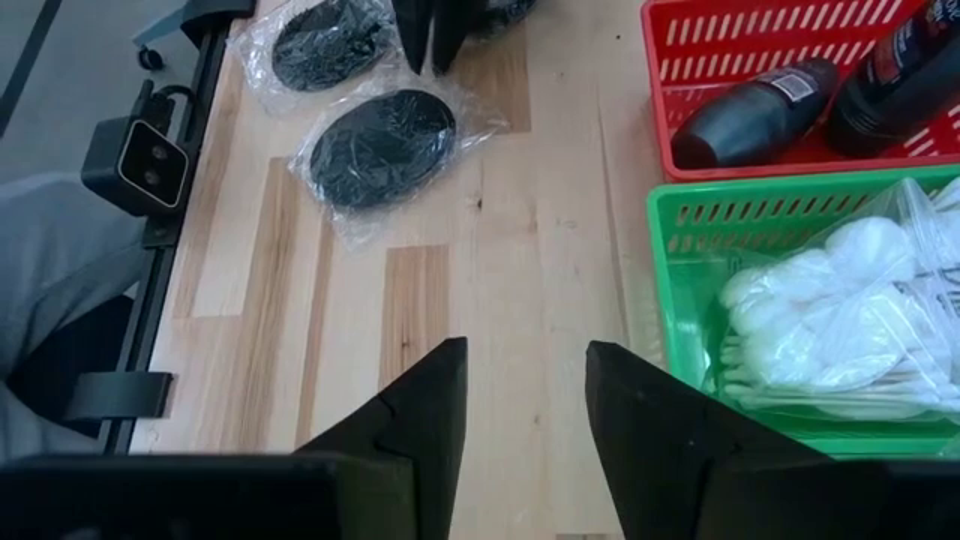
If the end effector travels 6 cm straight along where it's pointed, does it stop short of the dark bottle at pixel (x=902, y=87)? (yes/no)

yes

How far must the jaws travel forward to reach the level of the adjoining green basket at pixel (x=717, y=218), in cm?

~13.1 cm

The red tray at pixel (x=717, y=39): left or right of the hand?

right

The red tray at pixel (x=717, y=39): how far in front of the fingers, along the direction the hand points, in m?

~0.209 m

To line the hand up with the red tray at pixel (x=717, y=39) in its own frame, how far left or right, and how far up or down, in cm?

right by 12.4 cm / up by 8.3 cm

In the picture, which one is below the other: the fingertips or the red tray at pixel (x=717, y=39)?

the fingertips

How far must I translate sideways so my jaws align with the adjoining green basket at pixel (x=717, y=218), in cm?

right by 10.3 cm

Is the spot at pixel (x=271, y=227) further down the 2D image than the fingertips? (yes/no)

no

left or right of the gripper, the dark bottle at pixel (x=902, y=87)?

right

